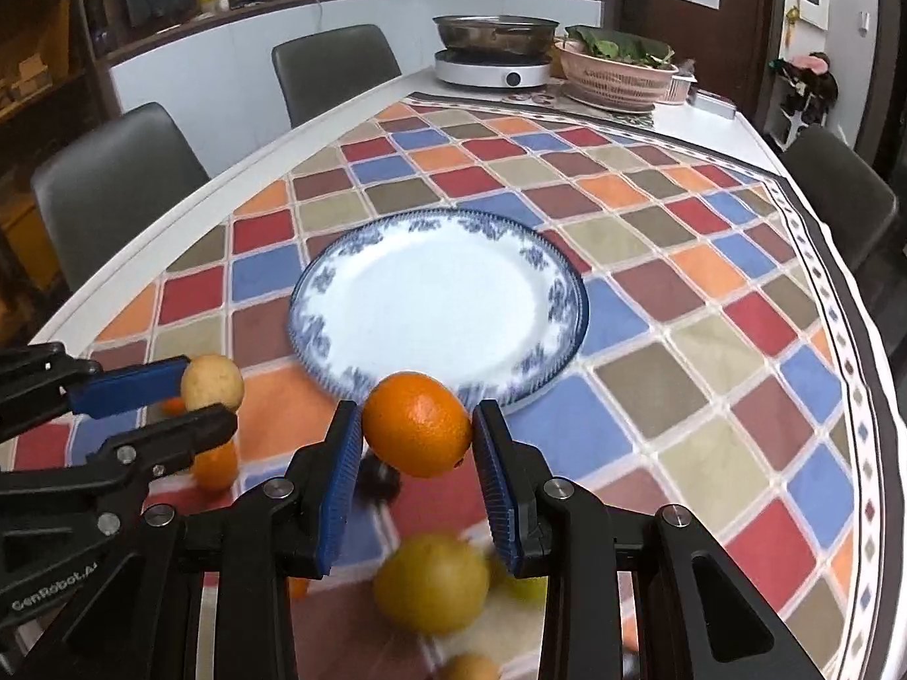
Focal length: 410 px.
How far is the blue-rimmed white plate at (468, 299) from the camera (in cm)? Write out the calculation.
True size ≈ 21.5 cm
Edge pixels: (291, 300), (587, 313)
Size in pixels = √((587 − 291)² + (313 − 300)²) = 296 px
Depth = focal length × true size ÷ size in pixels = 410 × 21.5 ÷ 296 = 29.8 cm
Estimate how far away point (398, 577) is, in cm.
13.5
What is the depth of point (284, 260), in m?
0.357
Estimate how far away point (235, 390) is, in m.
0.142
